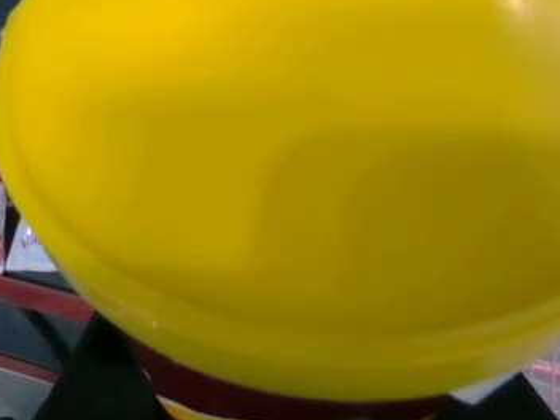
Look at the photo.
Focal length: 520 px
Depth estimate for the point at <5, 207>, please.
26.0 inches.
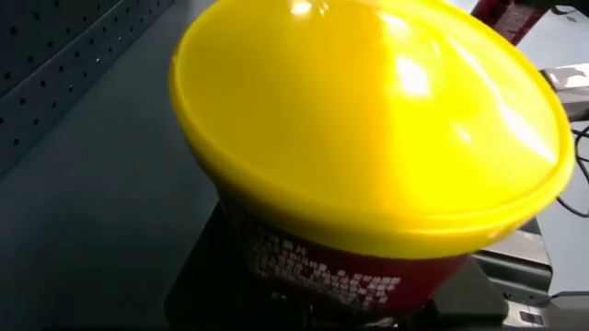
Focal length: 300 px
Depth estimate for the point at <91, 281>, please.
8.5 inches.
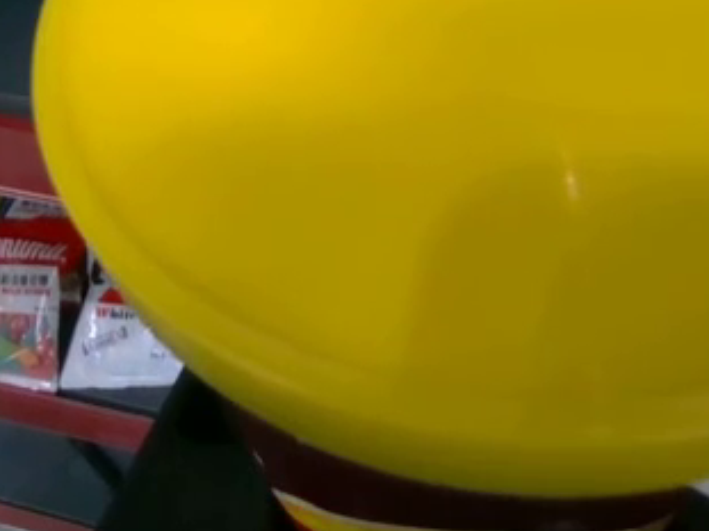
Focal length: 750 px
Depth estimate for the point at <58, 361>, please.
28.4 inches.
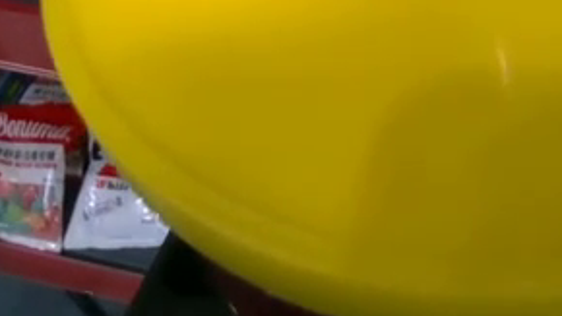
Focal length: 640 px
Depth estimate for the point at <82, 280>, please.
28.9 inches.
